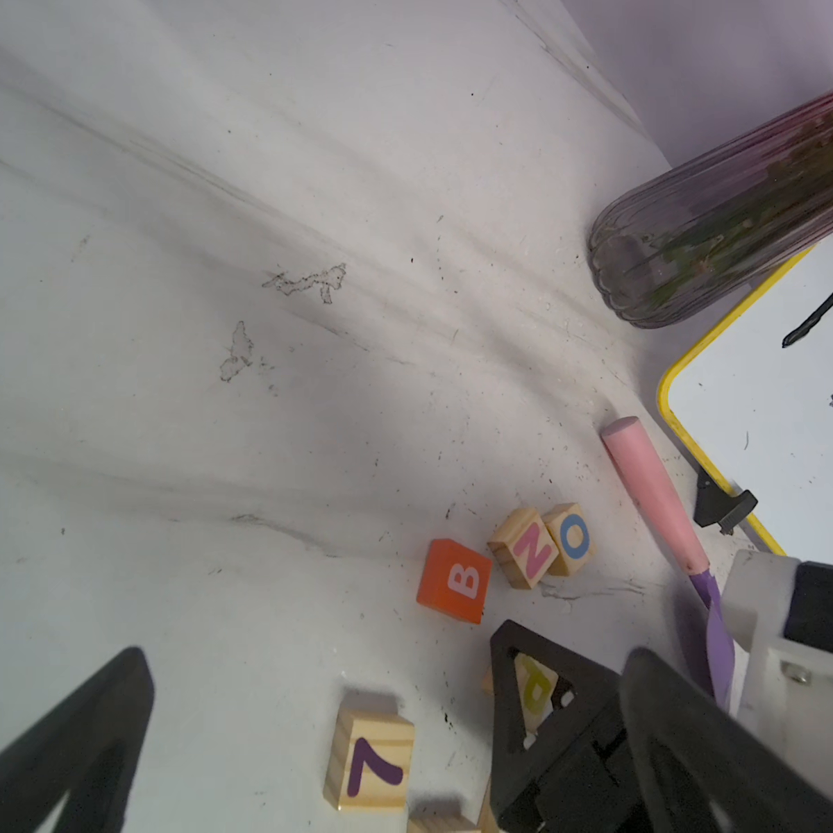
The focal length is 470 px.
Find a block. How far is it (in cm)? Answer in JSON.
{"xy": [456, 574], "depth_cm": 22.3}
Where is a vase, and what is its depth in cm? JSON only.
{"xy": [678, 262], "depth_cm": 32.8}
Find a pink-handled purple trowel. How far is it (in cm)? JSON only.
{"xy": [641, 470], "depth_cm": 30.8}
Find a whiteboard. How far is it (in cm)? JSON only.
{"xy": [822, 421], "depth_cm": 34.0}
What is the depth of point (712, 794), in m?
0.070
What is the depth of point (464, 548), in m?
0.229
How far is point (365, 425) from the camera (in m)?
0.234
